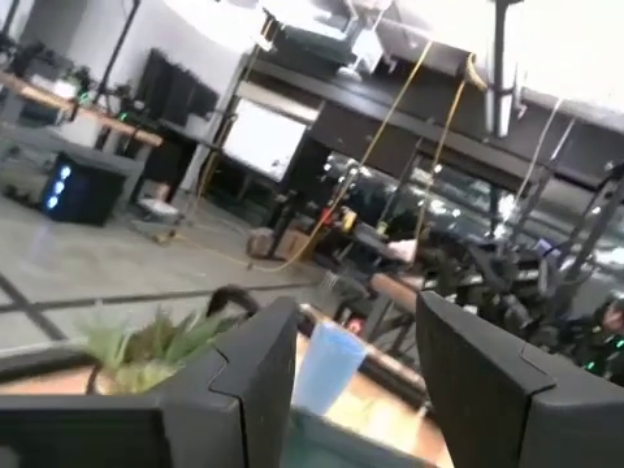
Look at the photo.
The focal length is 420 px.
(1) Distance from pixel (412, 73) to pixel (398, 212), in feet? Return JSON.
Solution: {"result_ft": 5.3}
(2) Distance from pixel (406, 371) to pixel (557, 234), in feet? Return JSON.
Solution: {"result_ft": 13.6}
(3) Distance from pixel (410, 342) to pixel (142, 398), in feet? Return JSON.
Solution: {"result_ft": 10.7}
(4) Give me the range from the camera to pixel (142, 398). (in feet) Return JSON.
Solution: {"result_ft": 0.1}
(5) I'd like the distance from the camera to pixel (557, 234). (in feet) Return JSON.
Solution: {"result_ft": 14.1}
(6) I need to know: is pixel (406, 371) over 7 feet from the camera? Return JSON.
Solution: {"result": false}
